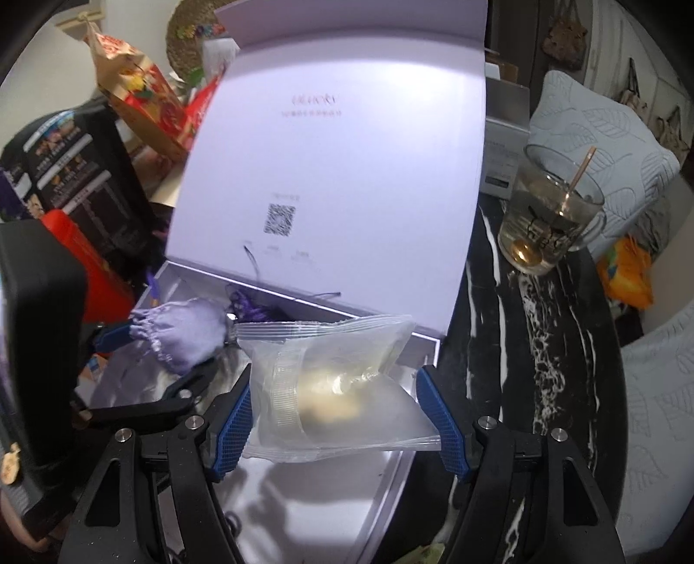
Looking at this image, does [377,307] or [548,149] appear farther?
[548,149]

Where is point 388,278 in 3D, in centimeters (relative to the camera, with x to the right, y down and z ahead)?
(2.5, -0.9, 14.2)

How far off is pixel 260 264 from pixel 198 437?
0.11 meters

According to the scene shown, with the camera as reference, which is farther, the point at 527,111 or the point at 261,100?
the point at 527,111

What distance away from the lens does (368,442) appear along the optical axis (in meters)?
0.09

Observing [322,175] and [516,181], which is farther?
[516,181]

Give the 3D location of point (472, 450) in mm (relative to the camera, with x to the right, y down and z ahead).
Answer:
(39, 46, 64)

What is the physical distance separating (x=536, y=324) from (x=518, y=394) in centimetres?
7.0

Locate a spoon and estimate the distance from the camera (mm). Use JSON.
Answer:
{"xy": [525, 252], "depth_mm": 208}

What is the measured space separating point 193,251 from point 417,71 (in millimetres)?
205

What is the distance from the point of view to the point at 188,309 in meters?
0.16

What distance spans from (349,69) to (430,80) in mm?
57

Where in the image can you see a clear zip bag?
[338, 382]

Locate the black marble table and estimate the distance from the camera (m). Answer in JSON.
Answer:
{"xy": [542, 347], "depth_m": 0.182}

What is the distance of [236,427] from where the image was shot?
3.09 inches

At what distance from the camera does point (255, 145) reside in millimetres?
158

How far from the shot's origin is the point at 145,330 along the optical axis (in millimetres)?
144

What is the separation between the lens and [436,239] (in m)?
0.13

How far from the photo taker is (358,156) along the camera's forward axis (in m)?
0.14

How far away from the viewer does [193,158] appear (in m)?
0.17
